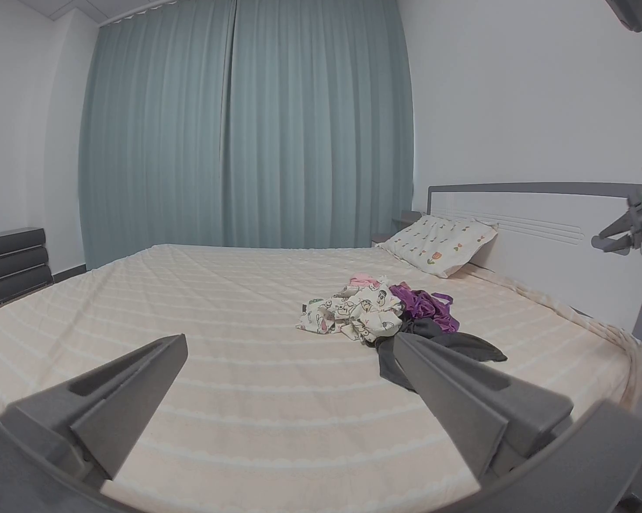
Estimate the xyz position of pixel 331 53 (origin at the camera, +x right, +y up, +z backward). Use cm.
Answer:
(14.9, 171.9, -149.3)

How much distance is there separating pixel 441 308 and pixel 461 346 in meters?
0.146

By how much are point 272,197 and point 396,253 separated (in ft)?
3.399

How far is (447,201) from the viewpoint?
4.486 ft

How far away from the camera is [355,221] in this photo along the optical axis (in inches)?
74.91

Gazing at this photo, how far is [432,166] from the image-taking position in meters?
1.552

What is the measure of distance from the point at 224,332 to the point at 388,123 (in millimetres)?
1952

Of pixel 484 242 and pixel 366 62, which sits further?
pixel 366 62

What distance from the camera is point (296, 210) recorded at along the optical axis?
1807mm

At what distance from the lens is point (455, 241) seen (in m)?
1.061

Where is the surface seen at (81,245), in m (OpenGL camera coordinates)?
(-2.563, 0.034, -1.651)

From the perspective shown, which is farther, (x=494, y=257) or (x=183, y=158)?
(x=183, y=158)

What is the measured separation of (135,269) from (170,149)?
124.6 cm

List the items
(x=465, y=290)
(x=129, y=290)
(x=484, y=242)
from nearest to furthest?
1. (x=129, y=290)
2. (x=465, y=290)
3. (x=484, y=242)

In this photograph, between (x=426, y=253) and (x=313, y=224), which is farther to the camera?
(x=313, y=224)

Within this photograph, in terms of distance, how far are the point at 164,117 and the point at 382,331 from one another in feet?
7.356

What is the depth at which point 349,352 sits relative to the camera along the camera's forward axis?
1.767ft

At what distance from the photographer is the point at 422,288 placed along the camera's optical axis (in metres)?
0.924

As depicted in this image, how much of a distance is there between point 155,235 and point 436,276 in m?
2.182

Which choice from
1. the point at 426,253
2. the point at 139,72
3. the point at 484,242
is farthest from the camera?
the point at 139,72

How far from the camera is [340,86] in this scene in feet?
5.188

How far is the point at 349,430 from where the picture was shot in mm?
333

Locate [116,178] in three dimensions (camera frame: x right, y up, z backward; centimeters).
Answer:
(-194.1, 69.8, -154.6)
